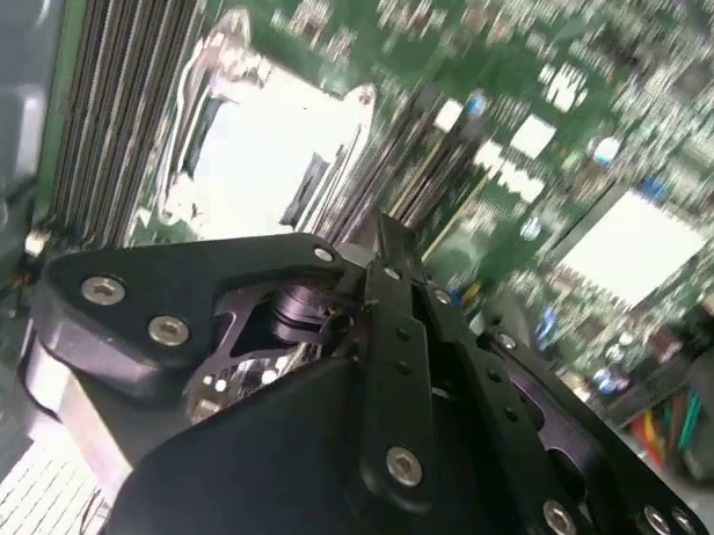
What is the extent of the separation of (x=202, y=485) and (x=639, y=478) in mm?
85

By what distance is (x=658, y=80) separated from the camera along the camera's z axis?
169 mm

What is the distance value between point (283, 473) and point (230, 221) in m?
0.17

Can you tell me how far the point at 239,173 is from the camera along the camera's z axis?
7.85 inches

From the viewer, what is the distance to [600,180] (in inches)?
7.52

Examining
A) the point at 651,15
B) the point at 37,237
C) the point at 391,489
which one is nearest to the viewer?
the point at 391,489

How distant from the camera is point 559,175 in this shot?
0.19 m

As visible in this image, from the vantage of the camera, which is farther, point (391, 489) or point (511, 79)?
point (511, 79)

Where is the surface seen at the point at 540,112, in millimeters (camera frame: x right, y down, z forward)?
(72, -61, 180)

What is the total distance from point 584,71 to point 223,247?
15.1 cm

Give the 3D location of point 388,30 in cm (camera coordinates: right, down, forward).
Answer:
(1.2, -8.8, 17.0)

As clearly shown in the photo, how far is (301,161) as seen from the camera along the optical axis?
0.639ft

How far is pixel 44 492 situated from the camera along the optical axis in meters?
0.41

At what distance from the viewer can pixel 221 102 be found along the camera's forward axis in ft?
0.61

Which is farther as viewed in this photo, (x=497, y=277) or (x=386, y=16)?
(x=497, y=277)

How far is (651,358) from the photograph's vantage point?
0.23 m

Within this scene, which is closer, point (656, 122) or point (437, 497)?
point (437, 497)

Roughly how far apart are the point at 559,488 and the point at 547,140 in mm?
148

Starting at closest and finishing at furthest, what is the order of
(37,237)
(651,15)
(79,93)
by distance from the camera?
(651,15)
(79,93)
(37,237)

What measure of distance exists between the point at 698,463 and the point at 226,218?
0.24 metres

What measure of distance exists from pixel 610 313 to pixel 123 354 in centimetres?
22.4

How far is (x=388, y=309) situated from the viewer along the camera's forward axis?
0.10 meters

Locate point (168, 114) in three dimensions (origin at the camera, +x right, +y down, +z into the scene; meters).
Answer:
(-0.080, -0.065, 0.193)
